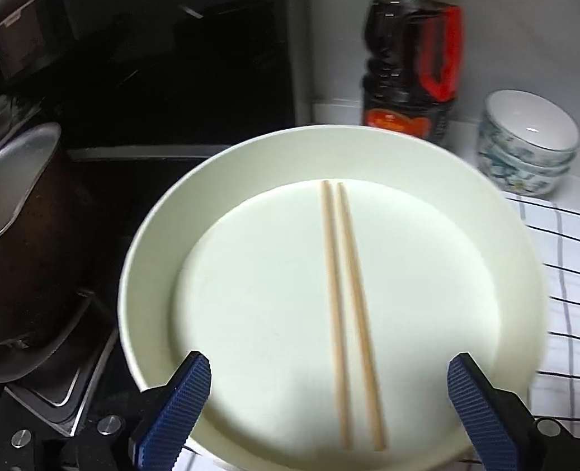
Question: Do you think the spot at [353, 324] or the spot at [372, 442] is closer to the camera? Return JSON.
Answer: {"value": "spot at [372, 442]"}

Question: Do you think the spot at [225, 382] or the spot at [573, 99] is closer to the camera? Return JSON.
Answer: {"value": "spot at [225, 382]"}

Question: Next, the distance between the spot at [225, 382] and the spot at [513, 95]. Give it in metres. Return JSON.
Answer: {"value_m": 0.420}

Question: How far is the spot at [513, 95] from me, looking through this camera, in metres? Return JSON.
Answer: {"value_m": 0.320}

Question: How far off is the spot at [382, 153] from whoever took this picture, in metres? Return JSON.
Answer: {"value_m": 0.312}

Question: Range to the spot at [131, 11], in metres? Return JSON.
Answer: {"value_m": 0.314}

